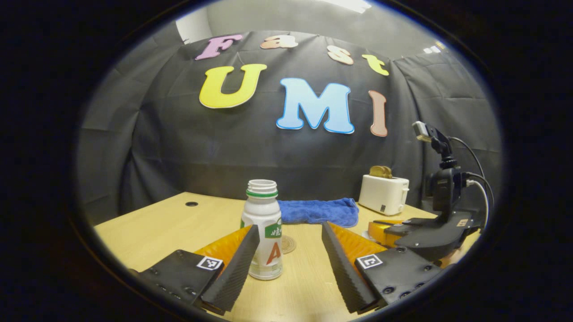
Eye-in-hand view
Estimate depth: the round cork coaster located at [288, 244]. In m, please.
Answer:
0.295 meters
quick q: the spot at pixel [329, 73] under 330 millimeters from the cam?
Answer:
no
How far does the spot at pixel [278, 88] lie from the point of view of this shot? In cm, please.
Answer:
55.7 centimeters
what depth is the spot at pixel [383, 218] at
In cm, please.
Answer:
41.4 centimeters
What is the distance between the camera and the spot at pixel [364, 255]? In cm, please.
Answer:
6.8 centimeters
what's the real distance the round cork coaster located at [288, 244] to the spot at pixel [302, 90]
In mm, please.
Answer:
663 millimeters
